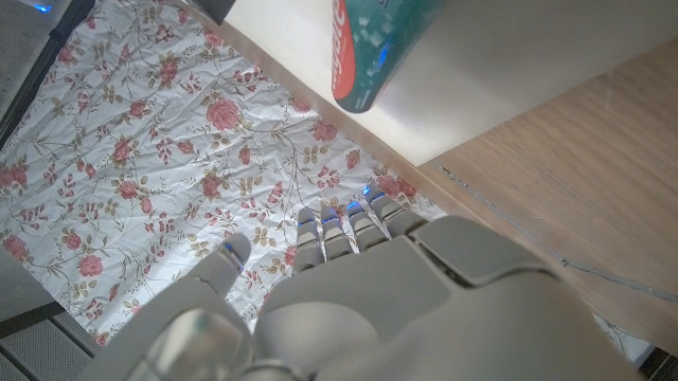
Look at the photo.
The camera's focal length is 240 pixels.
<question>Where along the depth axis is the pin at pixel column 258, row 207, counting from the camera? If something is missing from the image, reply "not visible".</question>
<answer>not visible</answer>
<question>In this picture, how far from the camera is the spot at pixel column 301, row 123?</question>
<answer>60.1 cm</answer>
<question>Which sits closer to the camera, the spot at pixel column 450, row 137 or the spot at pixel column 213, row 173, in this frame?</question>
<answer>the spot at pixel column 450, row 137</answer>
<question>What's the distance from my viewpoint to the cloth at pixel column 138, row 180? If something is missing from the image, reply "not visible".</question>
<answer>64.0 cm</answer>
